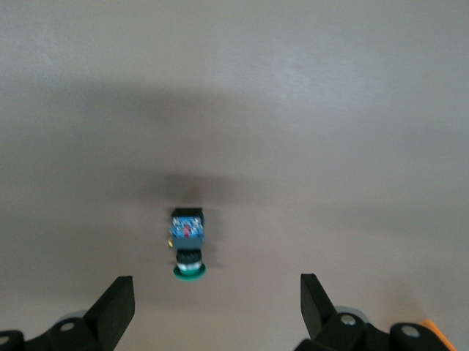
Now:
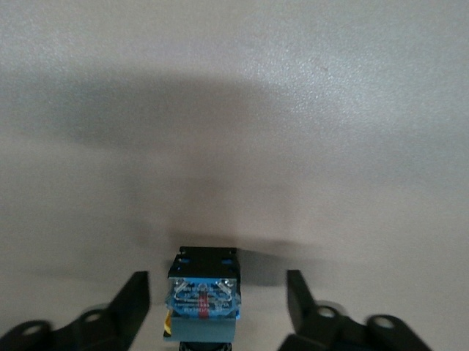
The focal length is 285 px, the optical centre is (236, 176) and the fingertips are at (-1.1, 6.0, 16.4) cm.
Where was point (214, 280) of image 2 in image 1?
[193, 219]
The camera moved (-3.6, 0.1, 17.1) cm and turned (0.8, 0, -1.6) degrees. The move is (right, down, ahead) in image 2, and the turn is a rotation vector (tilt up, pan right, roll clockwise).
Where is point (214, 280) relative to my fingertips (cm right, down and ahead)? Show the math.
Same point in image 1: (193, 219)
Lens distortion: small
With the camera's turn undone = (193, 219) rotated by (-0.8, 0, 1.6) degrees = (192, 222)
Shift in y = 222 - 280 = -58 px
Pixels from centre = 222 - 176 = 46 px
Depth = (focal length * move down - pixels from centre * move ahead) / shift = (285 * 0.1 - 46 * 17.1) / (-58) = (28.5 - 786.6) / (-58) = -758.1 / (-58) = 13.1 cm
Right of the camera = (x - centre x) * depth / focal length = (214 - 236) * 13.1 / 285 = -1.0 cm
Down from the camera = (y - centre y) * depth / focal length = (280 - 176) * 13.1 / 285 = 4.8 cm
Offset = (right, down, depth) - fingertips = (-1.0, 4.8, 13.1) - (-1.1, 6.0, 16.4) = (0.1, -1.2, -3.3) cm
Would closing now pinch that exact spot? maybe
